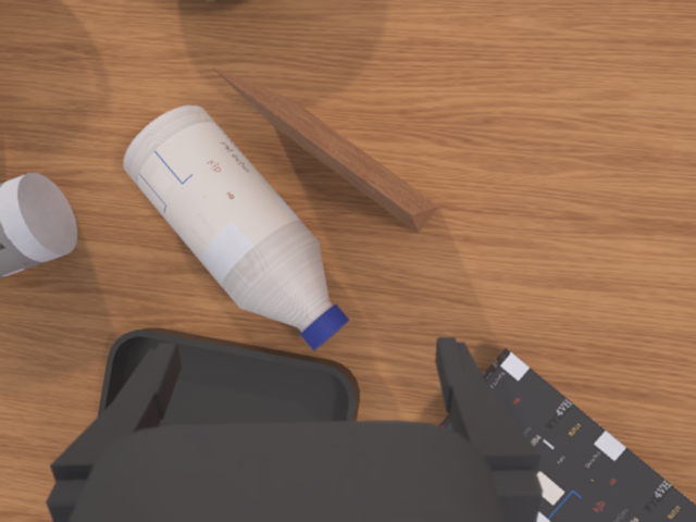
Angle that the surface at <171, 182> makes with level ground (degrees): 14°
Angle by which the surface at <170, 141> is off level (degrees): 14°
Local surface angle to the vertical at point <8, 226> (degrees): 74°
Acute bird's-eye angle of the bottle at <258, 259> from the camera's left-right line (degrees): 49°
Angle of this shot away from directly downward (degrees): 9°
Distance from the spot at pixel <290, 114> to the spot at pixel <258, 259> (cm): 8 centimetres
